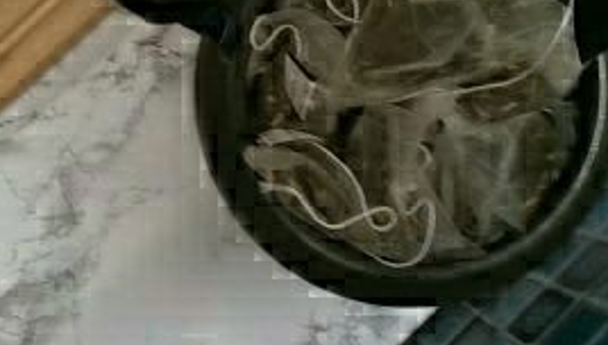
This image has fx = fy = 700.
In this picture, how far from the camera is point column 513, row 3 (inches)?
10.0 inches.
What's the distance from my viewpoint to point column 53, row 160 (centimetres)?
37.7 centimetres.
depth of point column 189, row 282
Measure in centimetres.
38.5 centimetres.
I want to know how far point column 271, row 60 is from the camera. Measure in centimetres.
24.5 centimetres.
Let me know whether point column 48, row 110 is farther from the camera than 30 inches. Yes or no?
No.
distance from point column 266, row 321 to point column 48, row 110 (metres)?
0.166 metres.
